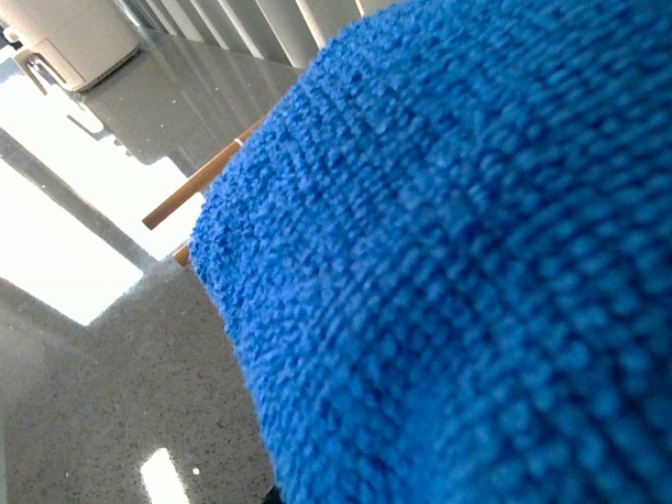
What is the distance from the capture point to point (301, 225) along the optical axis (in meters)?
0.070

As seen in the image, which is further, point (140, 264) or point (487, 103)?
point (140, 264)

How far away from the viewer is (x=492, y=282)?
0.163ft

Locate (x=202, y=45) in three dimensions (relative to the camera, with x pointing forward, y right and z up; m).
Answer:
(1.188, -0.362, 0.561)

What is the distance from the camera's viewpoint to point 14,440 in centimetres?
50.6

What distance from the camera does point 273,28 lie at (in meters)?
0.767

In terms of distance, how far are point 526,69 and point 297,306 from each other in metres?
0.045

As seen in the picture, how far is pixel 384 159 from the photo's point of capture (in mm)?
65

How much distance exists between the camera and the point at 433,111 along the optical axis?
0.062 meters

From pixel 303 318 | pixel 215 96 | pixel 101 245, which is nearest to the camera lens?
pixel 303 318

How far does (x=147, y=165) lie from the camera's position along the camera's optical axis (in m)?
0.840

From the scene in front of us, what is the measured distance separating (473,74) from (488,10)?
1.3 centimetres

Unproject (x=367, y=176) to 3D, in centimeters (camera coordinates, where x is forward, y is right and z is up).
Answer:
(6.6, 0.5, 1.1)

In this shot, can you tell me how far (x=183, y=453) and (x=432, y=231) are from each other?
16.67 inches

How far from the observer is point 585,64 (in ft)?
0.174

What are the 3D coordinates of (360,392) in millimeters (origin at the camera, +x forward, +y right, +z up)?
(55, 3, -18)

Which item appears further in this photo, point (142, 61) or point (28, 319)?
point (142, 61)

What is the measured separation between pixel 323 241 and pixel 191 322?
481mm

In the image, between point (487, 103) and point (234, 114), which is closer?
point (487, 103)

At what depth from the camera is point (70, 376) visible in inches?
21.14

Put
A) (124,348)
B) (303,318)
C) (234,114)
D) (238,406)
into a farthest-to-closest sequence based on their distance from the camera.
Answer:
(234,114) → (124,348) → (238,406) → (303,318)

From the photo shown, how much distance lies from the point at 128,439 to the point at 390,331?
0.477 metres

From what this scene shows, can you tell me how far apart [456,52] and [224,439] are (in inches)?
15.80
